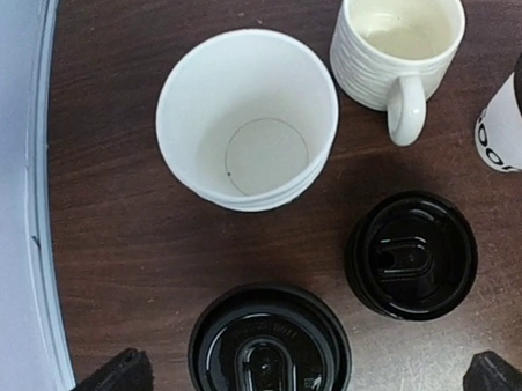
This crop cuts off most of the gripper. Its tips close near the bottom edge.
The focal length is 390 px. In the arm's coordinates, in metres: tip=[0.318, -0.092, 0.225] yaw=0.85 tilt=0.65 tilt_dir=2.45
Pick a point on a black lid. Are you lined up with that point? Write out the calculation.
Black lid: at (270, 359)
Spot straight below the gripper: (313, 323)
Gap right in the image ≈ -0.022 m
Gap up in the image ≈ -0.019 m
Image right, in the arm's axes = (cos(yaw), sin(yaw)) = (cos(0.85), sin(0.85)) = (0.660, 0.751)
Image up, in the arm's axes = (-sin(yaw), cos(yaw)) = (-0.751, 0.660)
Move = gap right · image right + gap up · image up = -0.022 · (0.660, 0.751) + (-0.019) · (-0.751, 0.660) = (0.000, -0.029) m
Goal = tip + move = (0.318, -0.092) + (0.000, -0.029) = (0.318, -0.121) m
Distance to move = √(0.000² + (-0.029)²) = 0.029 m
Lined up (within 0.02 m)? 0.029 ≥ 0.02, so no
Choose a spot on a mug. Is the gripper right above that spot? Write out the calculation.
Mug: at (399, 31)
Spot straight below the gripper: (313, 323)
Gap right in the image ≈ 0.076 m
Gap up in the image ≈ 0.230 m
Image right, in the arm's axes = (cos(yaw), sin(yaw)) = (cos(0.85), sin(0.85)) = (0.660, 0.751)
Image up, in the arm's axes = (-sin(yaw), cos(yaw)) = (-0.751, 0.660)
Move = gap right · image right + gap up · image up = 0.076 · (0.660, 0.751) + 0.230 · (-0.751, 0.660) = (-0.123, 0.209) m
Goal = tip + move = (0.318, -0.092) + (-0.123, 0.209) = (0.195, 0.117) m
Distance to move = √((-0.123)² + 0.209²) = 0.243 m
Lined up (within 0.02 m)? 0.243 ≥ 0.02, so no
